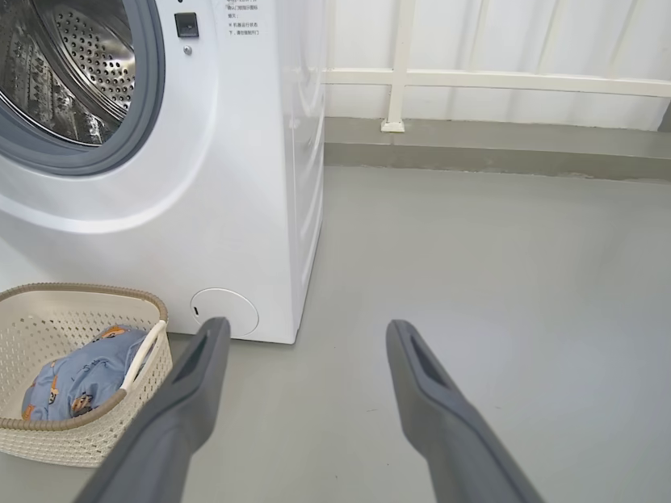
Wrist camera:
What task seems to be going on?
Doing laundry
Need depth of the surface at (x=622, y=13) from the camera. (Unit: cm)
About 107.3 centimeters
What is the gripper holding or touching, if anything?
The gripper is open and not holding anything.
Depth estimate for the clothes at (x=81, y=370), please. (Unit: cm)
About 44.2 centimeters
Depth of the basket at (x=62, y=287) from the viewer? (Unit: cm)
About 54.6 centimeters
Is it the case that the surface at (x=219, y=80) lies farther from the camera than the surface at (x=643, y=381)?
No
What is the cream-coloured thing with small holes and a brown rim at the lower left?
A basket
